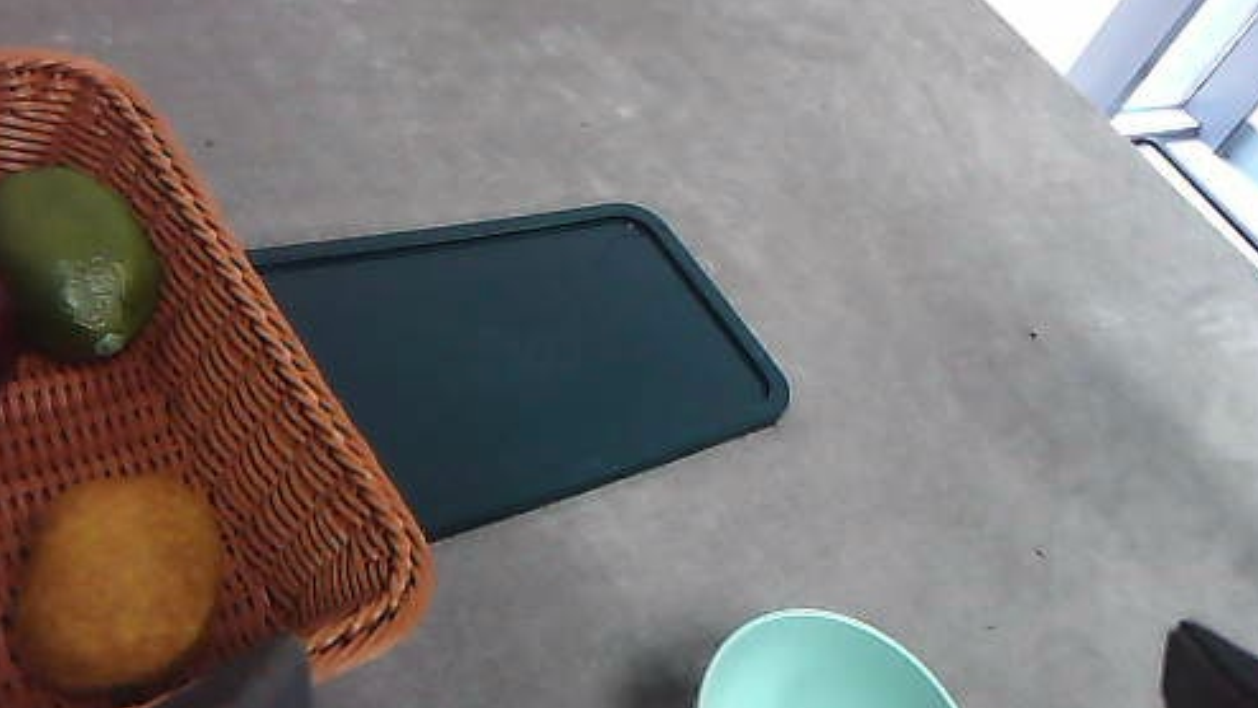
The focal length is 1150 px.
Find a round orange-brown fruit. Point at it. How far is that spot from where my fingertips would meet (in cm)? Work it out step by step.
Where the fingertips would meet: at (751, 661), depth ~ 12.3 cm
Round orange-brown fruit: at (126, 561), depth ~ 35.4 cm
Forward = object depth - fingertip depth = 35.4 - 12.3 = 23.1 cm
Right of the fingertips ~ -18.9 cm
Down from the fingertips ~ 2.5 cm
Straight-line distance = sqrt(forward**2 + right**2 + down**2) = sqrt(23.1**2 + (-18.9)**2 + 2.5**2) = 30.0 cm
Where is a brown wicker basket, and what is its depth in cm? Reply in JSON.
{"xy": [217, 396], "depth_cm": 43.5}
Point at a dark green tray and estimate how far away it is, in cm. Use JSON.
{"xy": [523, 362], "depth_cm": 55.8}
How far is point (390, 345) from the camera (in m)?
0.529
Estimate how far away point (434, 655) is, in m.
0.440
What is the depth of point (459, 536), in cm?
48.1
